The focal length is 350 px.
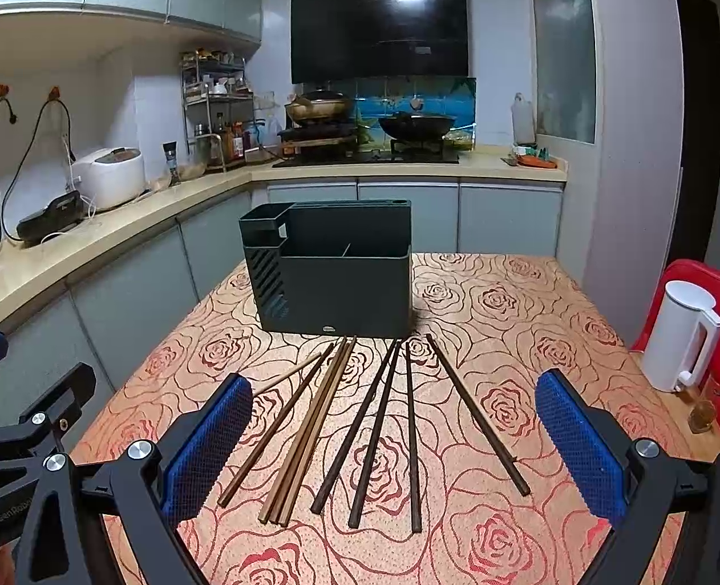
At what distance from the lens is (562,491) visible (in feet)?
0.734

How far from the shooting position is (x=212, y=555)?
0.200m

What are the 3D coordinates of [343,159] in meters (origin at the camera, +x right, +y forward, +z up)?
(-0.075, 1.344, 0.532)

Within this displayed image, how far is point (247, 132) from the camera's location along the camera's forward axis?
157.9 cm

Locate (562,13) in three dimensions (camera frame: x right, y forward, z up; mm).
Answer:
(719, 822, 1034)

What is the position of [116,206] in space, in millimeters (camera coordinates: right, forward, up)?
(-876, 1005, 289)

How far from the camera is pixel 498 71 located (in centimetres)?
135.1

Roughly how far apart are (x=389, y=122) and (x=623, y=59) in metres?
0.904

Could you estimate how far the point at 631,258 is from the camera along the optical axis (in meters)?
0.845

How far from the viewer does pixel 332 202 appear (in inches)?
17.32

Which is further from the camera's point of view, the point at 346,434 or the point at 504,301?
the point at 504,301

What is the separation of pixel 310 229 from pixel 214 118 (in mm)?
1350

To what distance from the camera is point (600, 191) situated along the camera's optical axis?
2.593 feet

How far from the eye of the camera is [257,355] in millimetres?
437

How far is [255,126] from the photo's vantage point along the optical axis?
5.343ft

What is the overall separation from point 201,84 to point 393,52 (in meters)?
0.881

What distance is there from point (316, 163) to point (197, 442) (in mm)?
1339

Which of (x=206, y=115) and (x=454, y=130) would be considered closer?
(x=206, y=115)

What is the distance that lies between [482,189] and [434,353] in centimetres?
90.1

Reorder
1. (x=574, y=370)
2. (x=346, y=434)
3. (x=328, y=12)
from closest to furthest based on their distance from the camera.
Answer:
(x=346, y=434) < (x=574, y=370) < (x=328, y=12)

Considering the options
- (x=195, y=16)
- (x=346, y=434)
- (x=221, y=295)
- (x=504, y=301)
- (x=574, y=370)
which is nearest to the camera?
(x=346, y=434)

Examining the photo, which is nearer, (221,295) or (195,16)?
(221,295)

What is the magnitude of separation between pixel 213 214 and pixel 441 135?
3.087ft
